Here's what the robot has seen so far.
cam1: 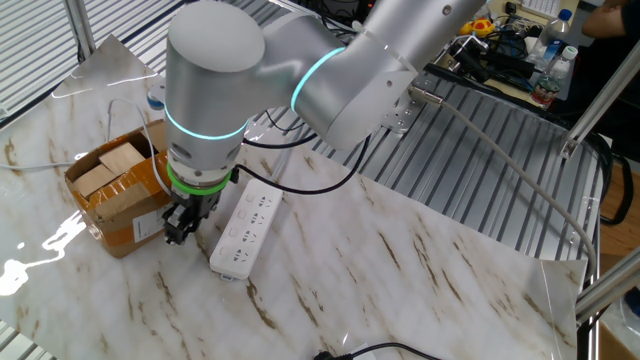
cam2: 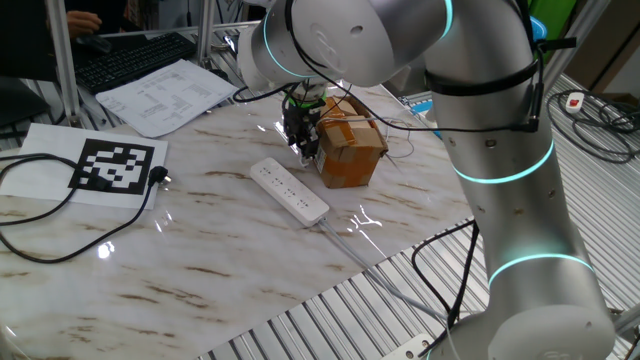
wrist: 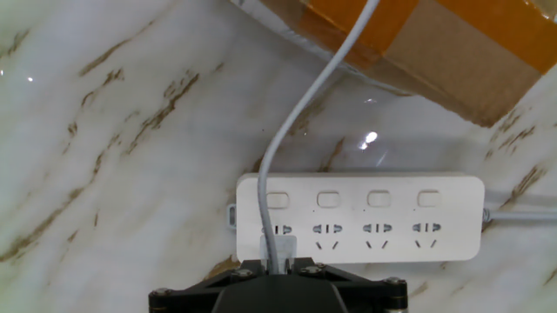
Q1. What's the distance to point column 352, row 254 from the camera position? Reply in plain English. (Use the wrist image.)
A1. From the look of it, point column 352, row 254 is 334 mm from the camera.

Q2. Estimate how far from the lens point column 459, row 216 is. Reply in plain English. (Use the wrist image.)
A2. The camera's distance to point column 459, row 216 comes out to 338 mm.

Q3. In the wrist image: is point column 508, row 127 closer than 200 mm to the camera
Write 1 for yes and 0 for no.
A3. 0

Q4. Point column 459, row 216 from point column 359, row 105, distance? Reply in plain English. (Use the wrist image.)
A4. The estimated distance from point column 359, row 105 to point column 459, row 216 is 128 mm.

